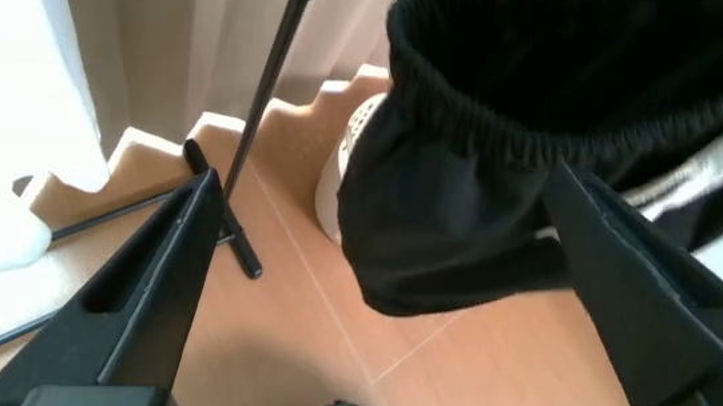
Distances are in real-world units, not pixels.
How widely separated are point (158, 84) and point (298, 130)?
0.53 meters

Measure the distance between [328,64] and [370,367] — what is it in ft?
2.68

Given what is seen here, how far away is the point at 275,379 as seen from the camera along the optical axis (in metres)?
1.08

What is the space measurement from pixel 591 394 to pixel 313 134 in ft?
4.13

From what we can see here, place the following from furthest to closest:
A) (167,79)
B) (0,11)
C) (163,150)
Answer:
(163,150)
(167,79)
(0,11)

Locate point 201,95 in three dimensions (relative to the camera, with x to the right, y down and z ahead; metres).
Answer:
(-0.378, -0.254, 0.999)

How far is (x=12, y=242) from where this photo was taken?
22.88 inches

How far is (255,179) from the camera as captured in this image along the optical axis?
127.1 centimetres

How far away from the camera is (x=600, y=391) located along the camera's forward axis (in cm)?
144.1

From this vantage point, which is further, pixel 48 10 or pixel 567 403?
pixel 567 403

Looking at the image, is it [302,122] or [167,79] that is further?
[302,122]

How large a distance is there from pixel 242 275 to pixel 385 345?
452 millimetres

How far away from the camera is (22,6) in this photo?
396 millimetres

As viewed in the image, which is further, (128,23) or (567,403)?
(567,403)

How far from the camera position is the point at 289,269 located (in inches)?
47.48

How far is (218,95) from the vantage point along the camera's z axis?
3.317ft

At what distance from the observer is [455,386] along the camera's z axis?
4.183 feet

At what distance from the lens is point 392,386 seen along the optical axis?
120.3cm

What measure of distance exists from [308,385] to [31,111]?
2.880 feet

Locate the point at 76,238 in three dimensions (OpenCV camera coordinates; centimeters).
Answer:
(-68.0, 8.4, 100.5)

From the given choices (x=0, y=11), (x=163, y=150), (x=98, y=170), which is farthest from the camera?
(x=163, y=150)

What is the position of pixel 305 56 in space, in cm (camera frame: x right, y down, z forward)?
(-13.1, -33.8, 98.6)

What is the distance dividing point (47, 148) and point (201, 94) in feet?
1.49
